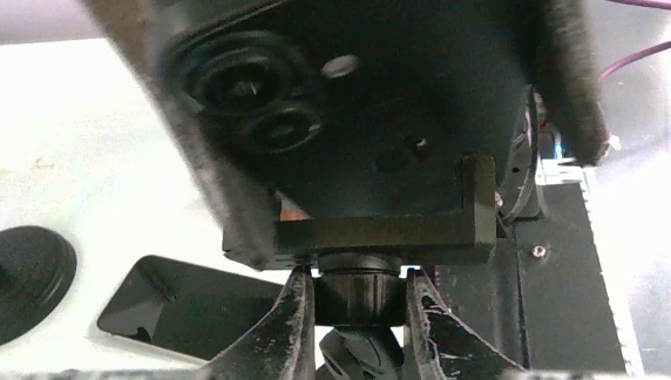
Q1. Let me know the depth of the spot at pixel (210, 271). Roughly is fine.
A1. approx. 0.40 meters

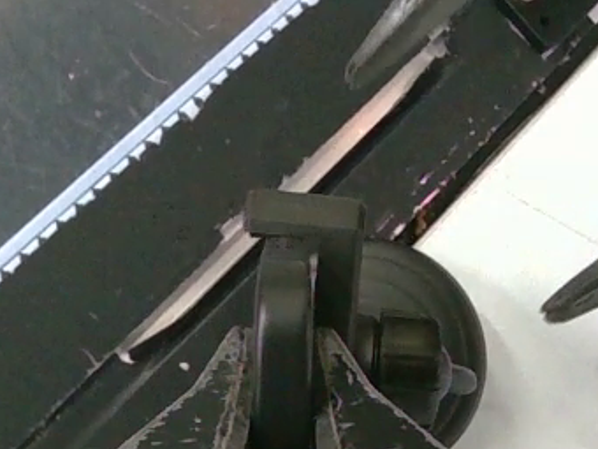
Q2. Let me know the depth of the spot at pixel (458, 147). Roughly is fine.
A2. approx. 0.41 meters

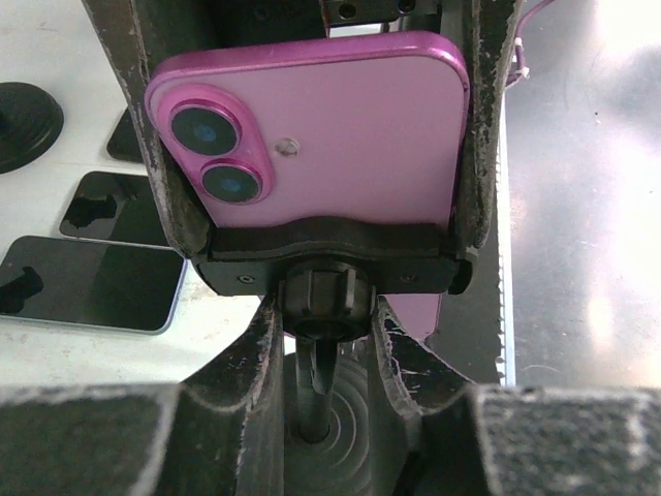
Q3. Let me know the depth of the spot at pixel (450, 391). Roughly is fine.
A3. approx. 0.07 meters

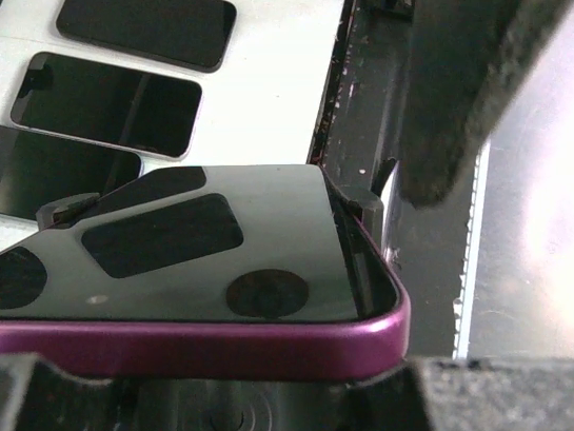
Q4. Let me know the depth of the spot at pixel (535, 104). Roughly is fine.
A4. approx. 0.40 meters

